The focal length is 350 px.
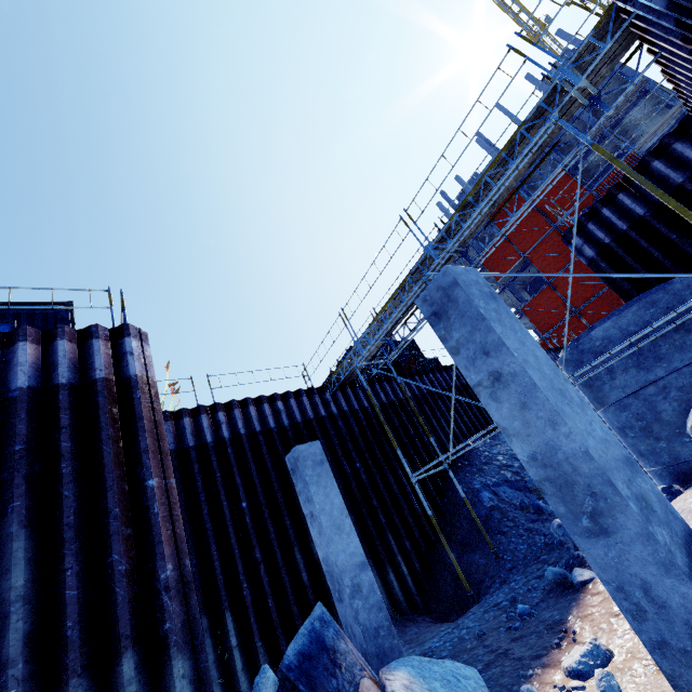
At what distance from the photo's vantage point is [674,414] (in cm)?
686

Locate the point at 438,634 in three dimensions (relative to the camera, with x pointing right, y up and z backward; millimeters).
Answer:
(2039, -6357, -7633)

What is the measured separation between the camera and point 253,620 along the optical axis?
810cm

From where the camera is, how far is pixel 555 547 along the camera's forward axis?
8.55 m

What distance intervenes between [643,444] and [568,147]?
42.8 meters

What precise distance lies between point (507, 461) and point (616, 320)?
779 cm

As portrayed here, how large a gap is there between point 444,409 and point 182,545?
12.5m

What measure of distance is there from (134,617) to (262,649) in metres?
4.86

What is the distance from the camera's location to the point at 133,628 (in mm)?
4387

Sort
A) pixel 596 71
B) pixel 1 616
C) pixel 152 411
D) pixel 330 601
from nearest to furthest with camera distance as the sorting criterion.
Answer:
pixel 1 616 → pixel 152 411 → pixel 596 71 → pixel 330 601

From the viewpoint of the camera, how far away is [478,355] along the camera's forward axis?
363 cm

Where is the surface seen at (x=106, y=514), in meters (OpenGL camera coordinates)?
(-3.43, -2.41, -4.95)

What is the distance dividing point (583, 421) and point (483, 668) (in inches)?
189

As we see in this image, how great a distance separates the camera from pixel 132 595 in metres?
4.59

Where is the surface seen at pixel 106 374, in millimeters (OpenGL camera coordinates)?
(-4250, -509, -6141)

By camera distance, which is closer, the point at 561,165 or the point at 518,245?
the point at 561,165

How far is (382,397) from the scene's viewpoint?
47.1ft

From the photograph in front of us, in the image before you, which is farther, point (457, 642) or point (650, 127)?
point (650, 127)

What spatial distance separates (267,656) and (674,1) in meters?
13.5

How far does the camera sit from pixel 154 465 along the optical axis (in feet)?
18.4

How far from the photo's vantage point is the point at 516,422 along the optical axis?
3.35 metres

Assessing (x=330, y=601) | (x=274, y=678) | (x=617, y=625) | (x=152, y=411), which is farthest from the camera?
(x=330, y=601)
